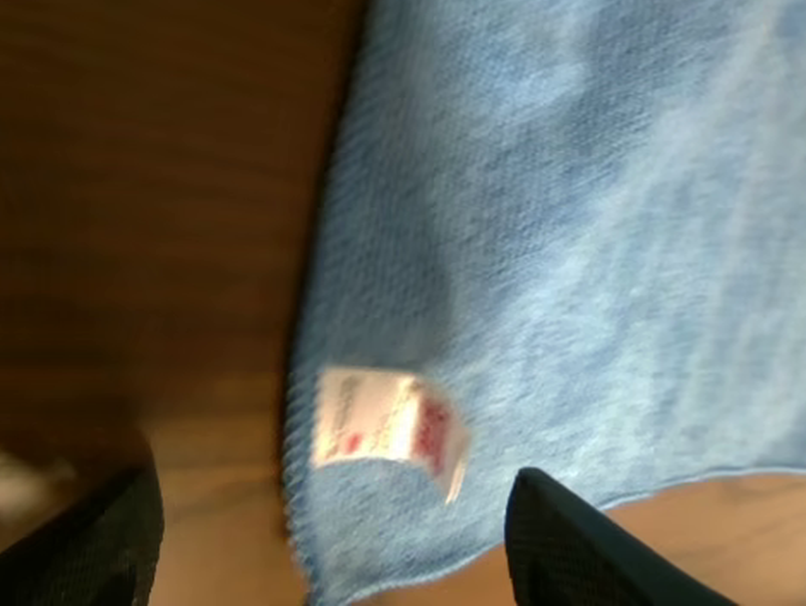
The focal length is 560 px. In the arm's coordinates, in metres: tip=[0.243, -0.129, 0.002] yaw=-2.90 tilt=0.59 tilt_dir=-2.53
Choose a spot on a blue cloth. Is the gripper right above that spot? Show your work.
Blue cloth: pixel (592, 256)
Where the gripper would land: (281, 454)
Offset right in the image: about 0.083 m
Offset up in the image: about 0.032 m
Image right, in the arm's axes = (cos(yaw), sin(yaw)) = (cos(-2.90), sin(-2.90)) = (-0.971, -0.239)
Image up, in the arm's axes = (-sin(yaw), cos(yaw)) = (0.239, -0.971)
Move = offset right * image right + offset up * image up = 0.083 * (-0.971, -0.239) + 0.032 * (0.239, -0.971) = (-0.073, -0.051) m
Goal = tip + move = (0.243, -0.129) + (-0.073, -0.051) = (0.170, -0.180) m
Distance to move = sqrt((-0.073)^2 + (-0.051)^2) = 0.089 m
Lined up (within 0.02 m)? 0.089 >= 0.02, so no
